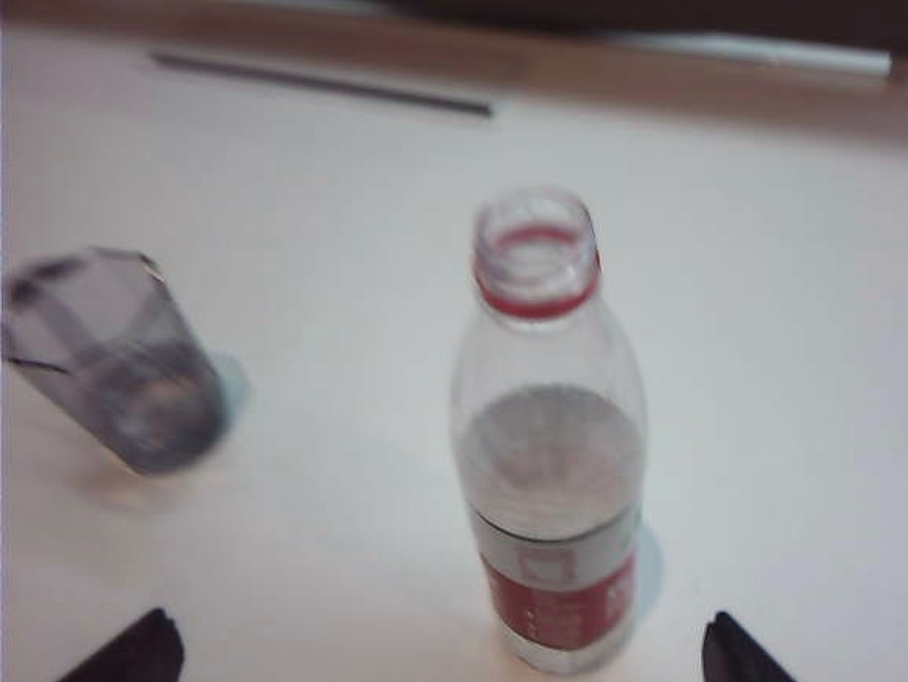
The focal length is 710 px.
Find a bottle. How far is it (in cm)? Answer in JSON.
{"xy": [549, 458], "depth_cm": 20.4}
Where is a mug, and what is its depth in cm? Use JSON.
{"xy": [118, 365], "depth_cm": 34.6}
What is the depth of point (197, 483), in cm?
40.7
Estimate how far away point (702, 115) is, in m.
0.597
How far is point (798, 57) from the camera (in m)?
0.642
